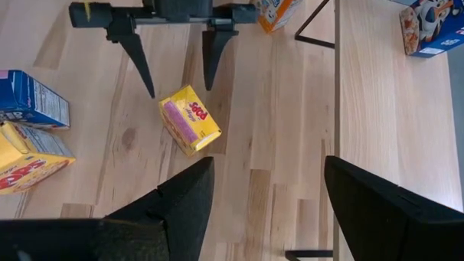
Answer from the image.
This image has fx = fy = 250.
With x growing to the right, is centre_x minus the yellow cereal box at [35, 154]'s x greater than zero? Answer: yes
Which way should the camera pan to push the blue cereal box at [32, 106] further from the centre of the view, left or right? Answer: right
